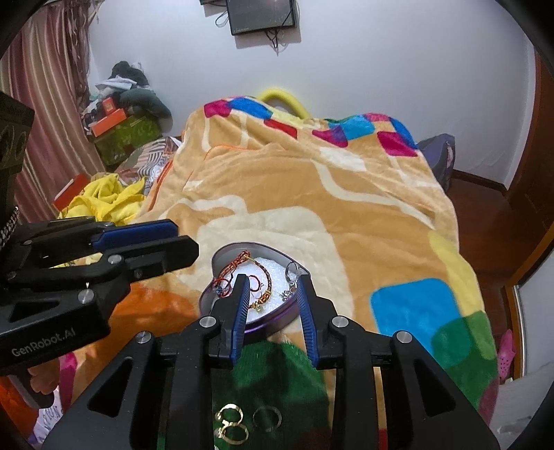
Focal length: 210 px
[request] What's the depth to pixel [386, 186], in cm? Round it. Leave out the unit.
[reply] 42
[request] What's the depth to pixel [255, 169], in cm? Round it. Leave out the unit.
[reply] 32
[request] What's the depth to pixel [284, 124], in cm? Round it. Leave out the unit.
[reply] 61
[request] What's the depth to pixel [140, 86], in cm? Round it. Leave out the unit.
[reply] 117
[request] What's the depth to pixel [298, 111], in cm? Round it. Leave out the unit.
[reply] 123
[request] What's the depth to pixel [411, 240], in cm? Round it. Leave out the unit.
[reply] 22
